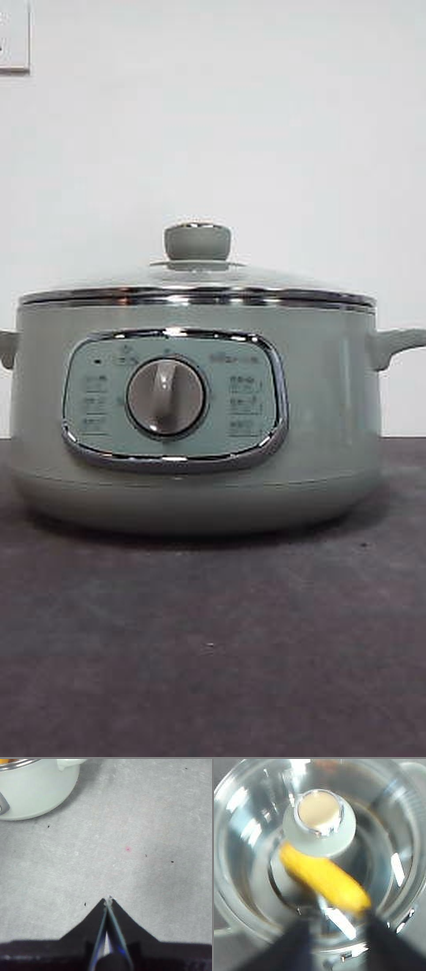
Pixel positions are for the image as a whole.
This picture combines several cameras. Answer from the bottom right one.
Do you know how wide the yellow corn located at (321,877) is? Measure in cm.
My estimate is 4.1 cm.
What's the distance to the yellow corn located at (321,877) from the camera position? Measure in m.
Around 0.412 m.
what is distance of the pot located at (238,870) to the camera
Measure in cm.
It's roughly 39.4 cm from the lens.
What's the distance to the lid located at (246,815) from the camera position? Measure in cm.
40.6 cm.
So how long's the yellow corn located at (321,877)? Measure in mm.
About 124 mm, I think.
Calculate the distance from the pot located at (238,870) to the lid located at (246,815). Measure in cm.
roughly 6.3 cm
